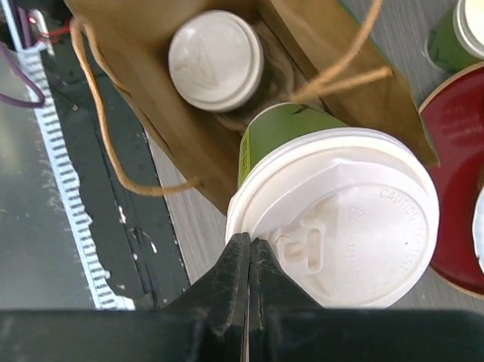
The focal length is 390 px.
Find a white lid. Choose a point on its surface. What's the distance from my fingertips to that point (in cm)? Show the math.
Where the fingertips would meet: pixel (249, 242), depth: about 14.9 cm
White lid: pixel (216, 52), depth: about 34.6 cm
Forward = object depth - fingertip depth = 34.6 - 14.9 = 19.7 cm
Right of the fingertips: about -3.3 cm
Down from the fingertips: about -14.6 cm
Straight-line distance = sqrt(forward^2 + right^2 + down^2) = sqrt(19.7^2 + (-3.3)^2 + (-14.6)^2) = 24.7 cm
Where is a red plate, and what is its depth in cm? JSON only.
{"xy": [468, 147], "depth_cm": 49.2}
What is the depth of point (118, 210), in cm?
49.8
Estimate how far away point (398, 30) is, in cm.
48.6
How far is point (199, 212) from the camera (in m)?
0.501
